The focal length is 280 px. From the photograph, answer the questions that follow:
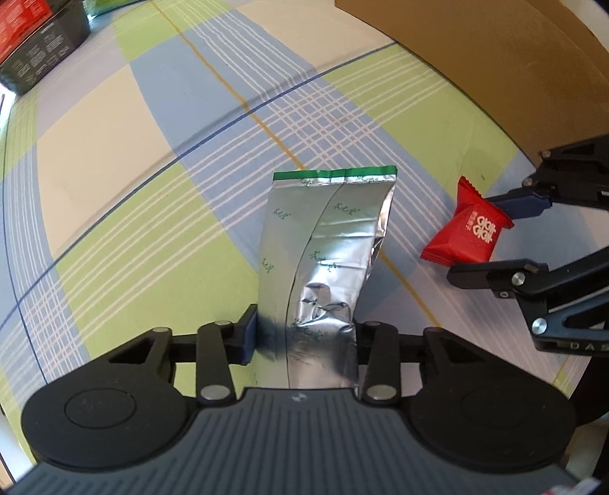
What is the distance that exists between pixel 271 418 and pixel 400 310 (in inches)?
5.76

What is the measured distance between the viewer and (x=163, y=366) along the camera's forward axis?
0.240 ft

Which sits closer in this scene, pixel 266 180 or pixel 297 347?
pixel 297 347

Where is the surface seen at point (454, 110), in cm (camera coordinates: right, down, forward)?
(14.8, -12.6, 22.1)

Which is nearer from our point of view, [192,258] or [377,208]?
[377,208]

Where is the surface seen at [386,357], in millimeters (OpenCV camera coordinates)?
(26, 34, 77)

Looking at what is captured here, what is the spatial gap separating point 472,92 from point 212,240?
261 millimetres

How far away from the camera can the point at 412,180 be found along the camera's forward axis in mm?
202

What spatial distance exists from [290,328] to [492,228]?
120 mm

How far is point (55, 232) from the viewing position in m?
0.19

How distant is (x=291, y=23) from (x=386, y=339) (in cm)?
32.8

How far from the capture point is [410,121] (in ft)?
0.71

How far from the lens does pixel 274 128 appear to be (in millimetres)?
215

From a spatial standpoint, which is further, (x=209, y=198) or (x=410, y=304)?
(x=209, y=198)

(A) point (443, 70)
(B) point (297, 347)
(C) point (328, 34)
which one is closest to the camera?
(B) point (297, 347)

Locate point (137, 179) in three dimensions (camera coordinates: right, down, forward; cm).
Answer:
(-13.3, -5.2, 20.4)

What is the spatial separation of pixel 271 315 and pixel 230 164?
0.443 feet

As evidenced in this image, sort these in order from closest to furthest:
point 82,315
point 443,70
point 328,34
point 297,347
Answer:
point 297,347, point 82,315, point 443,70, point 328,34

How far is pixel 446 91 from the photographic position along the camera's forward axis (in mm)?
227

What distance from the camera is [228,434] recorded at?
45 millimetres

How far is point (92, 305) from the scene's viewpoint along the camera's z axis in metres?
0.18

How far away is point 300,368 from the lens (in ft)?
0.34

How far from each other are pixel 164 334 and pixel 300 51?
0.27 m
